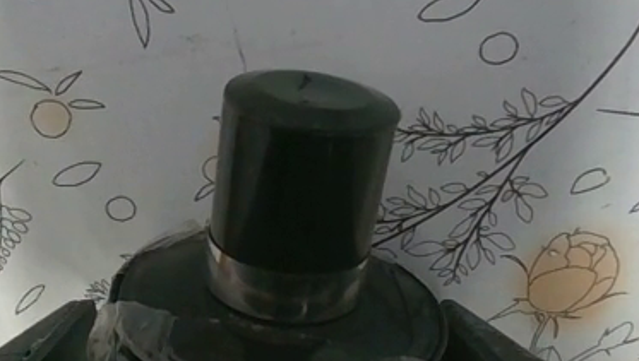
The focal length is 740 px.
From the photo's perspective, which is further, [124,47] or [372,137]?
[124,47]

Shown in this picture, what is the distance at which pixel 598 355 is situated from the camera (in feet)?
0.502

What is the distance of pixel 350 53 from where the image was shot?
0.442 ft

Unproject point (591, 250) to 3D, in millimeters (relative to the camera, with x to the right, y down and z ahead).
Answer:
(52, 14, 145)

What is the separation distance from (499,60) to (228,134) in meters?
0.057

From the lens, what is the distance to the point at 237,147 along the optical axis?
98mm

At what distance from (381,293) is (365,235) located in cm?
1.4

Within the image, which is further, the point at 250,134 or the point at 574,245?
the point at 574,245

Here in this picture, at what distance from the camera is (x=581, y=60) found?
0.132 metres

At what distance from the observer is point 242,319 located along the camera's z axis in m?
0.105

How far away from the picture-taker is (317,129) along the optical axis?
0.094 metres

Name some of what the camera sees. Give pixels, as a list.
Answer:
- clear black-capped bottle (297,194)

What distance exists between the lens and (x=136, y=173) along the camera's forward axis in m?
0.147

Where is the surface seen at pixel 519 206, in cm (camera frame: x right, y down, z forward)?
(3.8, 0.5, 14.3)

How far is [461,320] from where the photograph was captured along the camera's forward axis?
124mm

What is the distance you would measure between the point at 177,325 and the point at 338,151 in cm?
3.4

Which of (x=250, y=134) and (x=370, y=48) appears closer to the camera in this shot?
(x=250, y=134)

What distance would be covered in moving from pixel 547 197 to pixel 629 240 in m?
0.018
